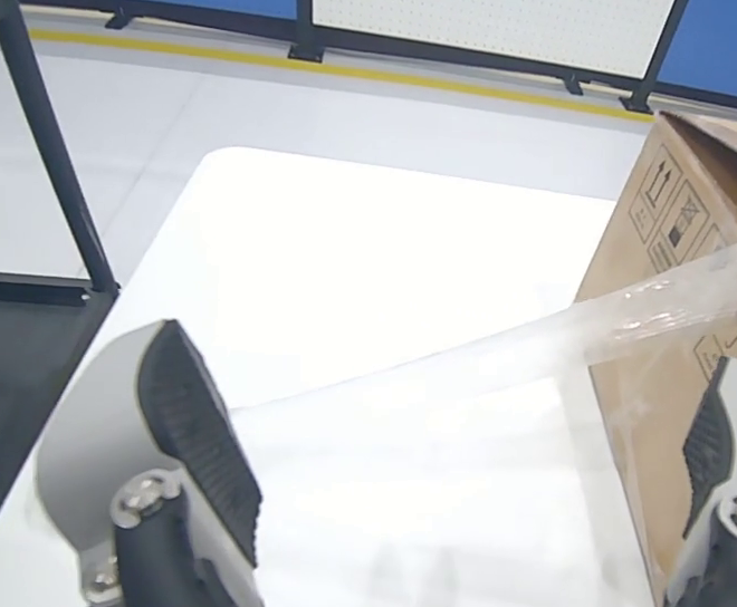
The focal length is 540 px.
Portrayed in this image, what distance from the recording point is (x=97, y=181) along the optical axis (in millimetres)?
1616

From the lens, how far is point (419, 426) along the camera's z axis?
12.73 inches

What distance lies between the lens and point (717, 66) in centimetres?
224.2

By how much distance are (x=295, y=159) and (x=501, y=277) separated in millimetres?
231

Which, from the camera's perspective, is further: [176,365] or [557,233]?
[557,233]

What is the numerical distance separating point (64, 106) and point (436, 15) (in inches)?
55.39

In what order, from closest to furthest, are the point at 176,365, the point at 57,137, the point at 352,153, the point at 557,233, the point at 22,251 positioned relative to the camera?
the point at 176,365
the point at 557,233
the point at 57,137
the point at 22,251
the point at 352,153

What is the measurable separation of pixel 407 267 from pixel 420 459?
170 mm

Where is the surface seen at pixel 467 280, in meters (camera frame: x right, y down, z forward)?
(0.079, -0.018, 0.422)

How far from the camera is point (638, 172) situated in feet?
1.016

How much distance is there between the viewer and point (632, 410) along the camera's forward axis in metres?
0.290

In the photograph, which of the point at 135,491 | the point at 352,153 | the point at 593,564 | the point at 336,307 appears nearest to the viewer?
the point at 135,491

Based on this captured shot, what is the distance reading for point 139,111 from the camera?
6.266ft

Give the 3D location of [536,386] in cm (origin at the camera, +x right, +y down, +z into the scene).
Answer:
(11.3, 5.6, 34.8)

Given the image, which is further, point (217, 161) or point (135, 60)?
point (135, 60)

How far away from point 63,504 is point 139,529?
15 millimetres

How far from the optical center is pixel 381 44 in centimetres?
231.6

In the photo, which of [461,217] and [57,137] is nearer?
[461,217]

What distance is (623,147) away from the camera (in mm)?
2065

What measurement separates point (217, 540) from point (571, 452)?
27.9 centimetres

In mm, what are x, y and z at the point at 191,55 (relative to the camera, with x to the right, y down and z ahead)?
(-687, -969, 2243)

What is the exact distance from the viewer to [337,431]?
31.8 centimetres

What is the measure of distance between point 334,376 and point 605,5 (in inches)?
95.17
